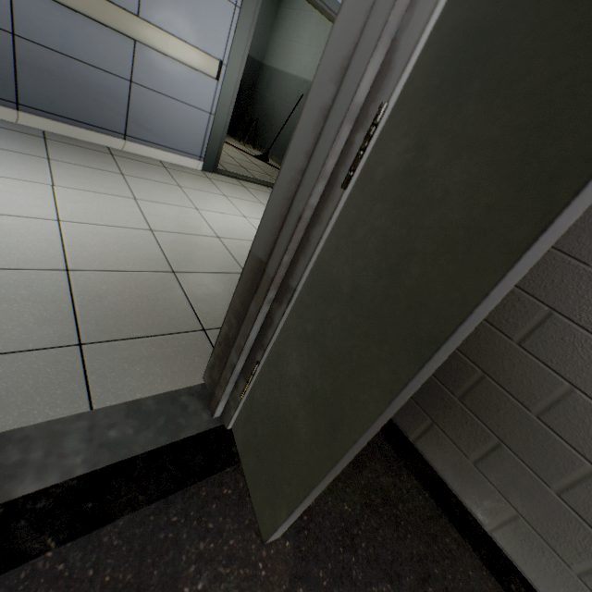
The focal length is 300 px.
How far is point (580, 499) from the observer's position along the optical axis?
38.8 inches

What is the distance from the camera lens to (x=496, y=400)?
3.79 feet

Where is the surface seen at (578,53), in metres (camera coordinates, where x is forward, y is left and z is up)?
(0.35, -0.34, 0.29)

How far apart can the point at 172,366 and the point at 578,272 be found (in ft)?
4.94

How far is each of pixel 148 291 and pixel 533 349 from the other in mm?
1697

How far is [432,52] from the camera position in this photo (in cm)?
51

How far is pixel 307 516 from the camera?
3.19 ft

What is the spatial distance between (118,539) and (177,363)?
60cm

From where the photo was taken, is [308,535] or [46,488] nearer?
[46,488]

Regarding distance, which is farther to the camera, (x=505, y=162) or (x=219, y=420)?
(x=219, y=420)

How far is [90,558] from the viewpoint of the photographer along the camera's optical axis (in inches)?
27.7

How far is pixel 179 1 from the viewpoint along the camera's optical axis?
8.76ft

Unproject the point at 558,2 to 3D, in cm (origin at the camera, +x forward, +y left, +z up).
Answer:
(37, -33, 37)

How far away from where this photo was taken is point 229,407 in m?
1.08

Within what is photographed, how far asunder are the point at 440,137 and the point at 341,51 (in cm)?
34

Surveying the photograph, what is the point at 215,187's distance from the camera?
11.1 ft

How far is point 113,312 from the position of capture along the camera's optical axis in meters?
1.33

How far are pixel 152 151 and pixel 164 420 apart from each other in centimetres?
323

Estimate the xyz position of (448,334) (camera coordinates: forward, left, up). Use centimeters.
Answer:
(46, -23, -6)

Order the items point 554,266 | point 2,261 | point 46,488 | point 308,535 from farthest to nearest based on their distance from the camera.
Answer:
point 2,261 > point 554,266 > point 308,535 > point 46,488

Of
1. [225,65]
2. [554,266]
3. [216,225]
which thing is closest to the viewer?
[554,266]

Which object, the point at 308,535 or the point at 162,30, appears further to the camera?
the point at 162,30

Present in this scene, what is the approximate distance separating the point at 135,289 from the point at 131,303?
12 cm
